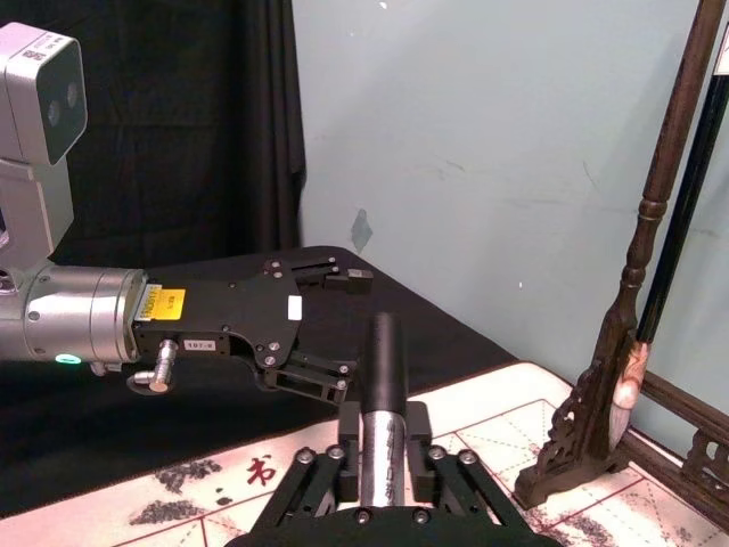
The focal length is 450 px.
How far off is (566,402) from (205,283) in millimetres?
249

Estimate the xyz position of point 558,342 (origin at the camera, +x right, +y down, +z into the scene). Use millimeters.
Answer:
(197, 69, 447)

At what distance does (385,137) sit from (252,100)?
0.347 metres

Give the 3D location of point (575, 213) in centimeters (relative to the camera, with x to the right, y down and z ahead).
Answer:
(19.8, -5.6, 41.2)

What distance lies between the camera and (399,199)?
2.161ft

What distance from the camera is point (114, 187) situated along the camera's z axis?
0.784 metres

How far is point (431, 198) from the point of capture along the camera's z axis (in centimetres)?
59.4

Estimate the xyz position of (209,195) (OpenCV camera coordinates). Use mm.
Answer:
(-304, -156, 893)

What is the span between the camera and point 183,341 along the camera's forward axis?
0.268 meters

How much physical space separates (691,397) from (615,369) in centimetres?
4.1

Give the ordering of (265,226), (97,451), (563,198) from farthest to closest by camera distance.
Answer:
(265,226)
(563,198)
(97,451)

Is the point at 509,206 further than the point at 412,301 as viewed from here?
No

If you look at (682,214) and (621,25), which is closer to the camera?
(682,214)

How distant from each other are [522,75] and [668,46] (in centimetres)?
13.5

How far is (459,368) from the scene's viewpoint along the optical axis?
464mm

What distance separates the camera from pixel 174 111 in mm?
806

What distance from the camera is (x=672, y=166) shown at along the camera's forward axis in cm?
24.0

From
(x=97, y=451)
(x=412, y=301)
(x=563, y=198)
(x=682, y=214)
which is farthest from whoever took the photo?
(x=412, y=301)

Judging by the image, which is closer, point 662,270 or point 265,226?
point 662,270

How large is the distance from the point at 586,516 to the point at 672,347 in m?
0.153

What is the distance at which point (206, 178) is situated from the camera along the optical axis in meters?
0.880

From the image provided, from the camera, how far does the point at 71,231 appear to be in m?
0.764

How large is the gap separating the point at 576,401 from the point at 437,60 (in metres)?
0.424
